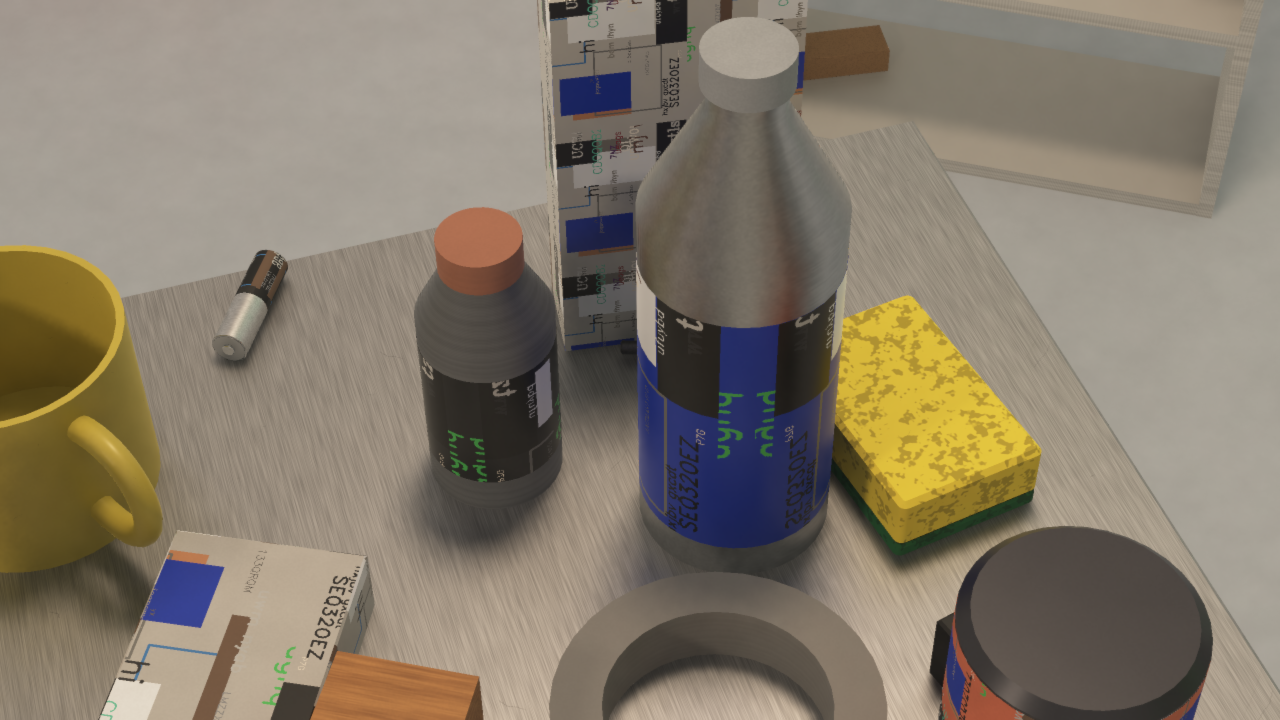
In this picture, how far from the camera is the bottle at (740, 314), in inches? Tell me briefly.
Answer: Maybe 27.1 in.
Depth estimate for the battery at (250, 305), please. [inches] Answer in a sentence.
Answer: It's about 33.9 in away.
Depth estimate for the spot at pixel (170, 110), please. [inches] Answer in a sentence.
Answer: Its depth is about 96.5 in.
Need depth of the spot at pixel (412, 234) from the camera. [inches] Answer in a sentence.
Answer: It's 35.8 in away.
